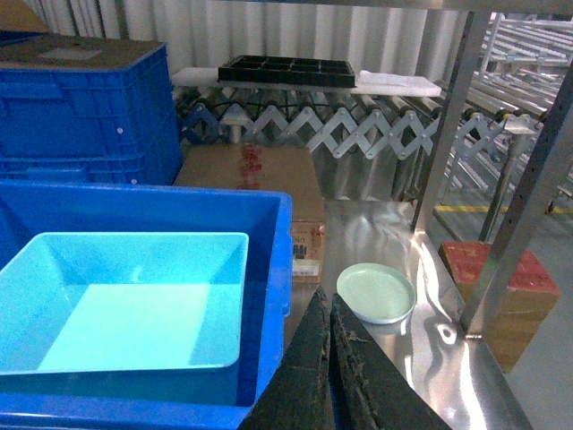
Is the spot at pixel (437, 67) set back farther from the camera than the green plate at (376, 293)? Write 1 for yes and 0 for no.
1
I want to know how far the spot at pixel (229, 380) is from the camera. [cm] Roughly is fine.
40
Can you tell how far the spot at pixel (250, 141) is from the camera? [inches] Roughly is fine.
47
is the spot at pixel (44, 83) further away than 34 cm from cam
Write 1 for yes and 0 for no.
1
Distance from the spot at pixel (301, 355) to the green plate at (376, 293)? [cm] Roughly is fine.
85
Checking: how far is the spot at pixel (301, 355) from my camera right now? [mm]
74
